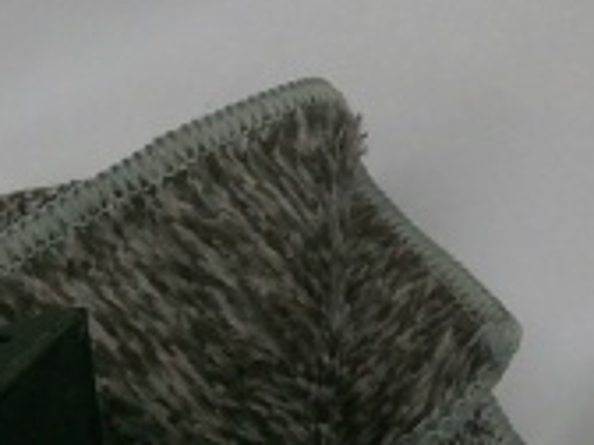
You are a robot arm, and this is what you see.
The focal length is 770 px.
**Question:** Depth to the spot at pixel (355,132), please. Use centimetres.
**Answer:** Its depth is about 14.2 cm.

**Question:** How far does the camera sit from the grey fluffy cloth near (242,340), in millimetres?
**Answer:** Close to 109 mm.

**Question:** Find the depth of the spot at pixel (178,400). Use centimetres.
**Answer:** Around 10.3 cm.

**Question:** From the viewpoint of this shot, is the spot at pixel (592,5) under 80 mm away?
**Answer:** No

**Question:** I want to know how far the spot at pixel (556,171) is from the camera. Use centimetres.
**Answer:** That's 16.5 cm.

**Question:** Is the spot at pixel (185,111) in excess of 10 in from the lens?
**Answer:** No

